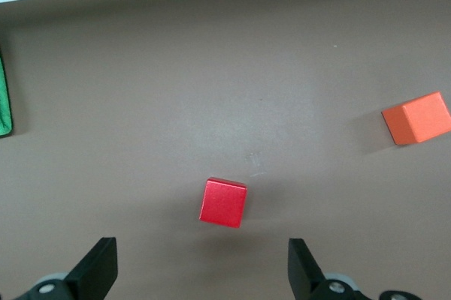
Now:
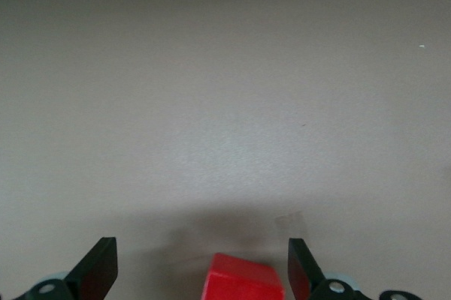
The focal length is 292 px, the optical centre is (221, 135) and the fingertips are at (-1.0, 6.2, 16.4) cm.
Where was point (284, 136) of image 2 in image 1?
[249, 107]
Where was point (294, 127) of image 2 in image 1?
[255, 101]
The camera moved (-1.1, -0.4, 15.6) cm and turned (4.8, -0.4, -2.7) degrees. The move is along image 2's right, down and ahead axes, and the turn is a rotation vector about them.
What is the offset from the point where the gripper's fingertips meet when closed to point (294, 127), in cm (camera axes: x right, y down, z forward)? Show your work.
Match in image 1: (255, 101)
Lens distortion: small
Without the rotation = (255, 101) rotated by (-4.8, 0.4, 2.7) degrees = (258, 127)
Shift in x = 258 − 294 = -36 px
Pixels from centre = 258 − 221 = 37 px
Depth = (focal length × move right − pixels from centre × move ahead) / shift = (292 × (-1.1) − 37 × 15.6) / (-36) = (-321.2 − 577.2) / (-36) = -898.4 / (-36) = 25.0 cm
Right of the camera = (x − centre x) × depth / focal length = (294 − 221) × 25.0 / 292 = 6.2 cm
Down from the camera = (y − centre y) × depth / focal length = (127 − 135) × 25.0 / 292 = -0.7 cm
Offset = (right, down, depth) − fingertips = (6.2, -0.7, 25.0) − (-1.0, 6.2, 16.4) = (7.2, -6.9, 8.6) cm
Between the fingers? no
